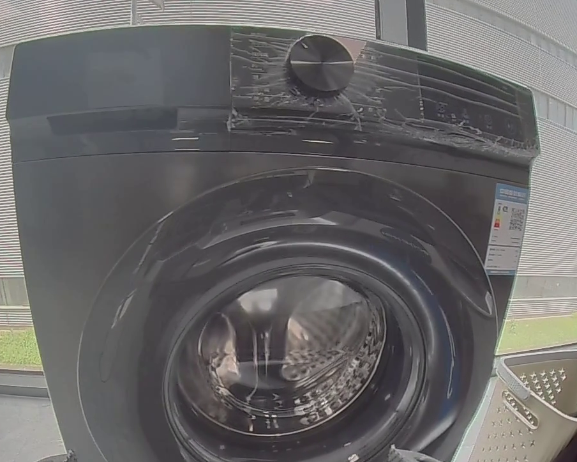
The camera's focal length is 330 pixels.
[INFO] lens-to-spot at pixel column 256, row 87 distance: 0.285 meters
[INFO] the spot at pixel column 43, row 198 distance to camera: 0.261 meters
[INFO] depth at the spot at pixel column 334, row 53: 0.297 meters
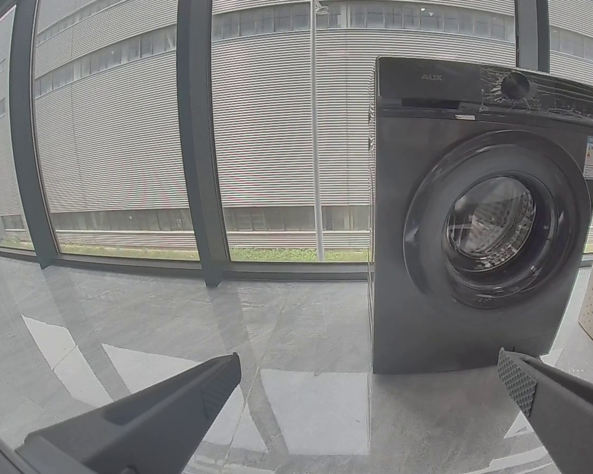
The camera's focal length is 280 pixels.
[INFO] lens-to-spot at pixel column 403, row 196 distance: 0.534 meters
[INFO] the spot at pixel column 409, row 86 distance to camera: 0.445 meters
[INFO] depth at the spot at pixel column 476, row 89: 0.414 meters
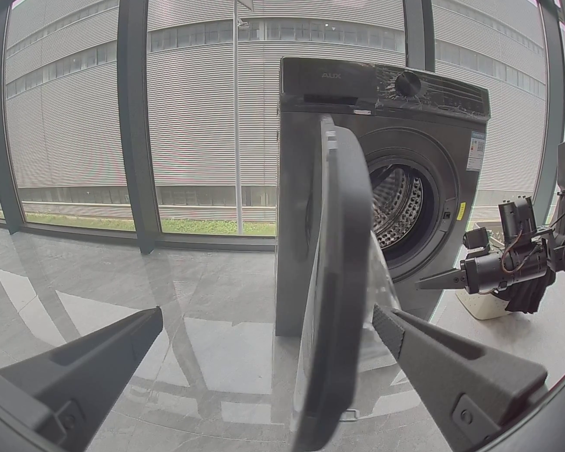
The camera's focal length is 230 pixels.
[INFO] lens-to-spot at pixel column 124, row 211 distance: 1.217 meters
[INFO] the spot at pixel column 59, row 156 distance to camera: 1.033 meters
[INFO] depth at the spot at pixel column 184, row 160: 1.110 meters
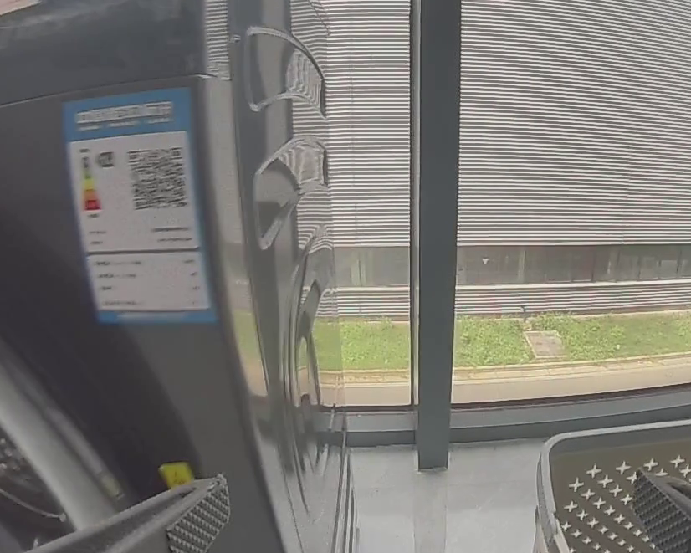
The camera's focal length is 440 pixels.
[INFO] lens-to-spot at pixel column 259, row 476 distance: 0.247 meters
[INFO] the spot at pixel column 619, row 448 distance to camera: 0.433 meters
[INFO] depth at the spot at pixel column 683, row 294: 0.842 meters
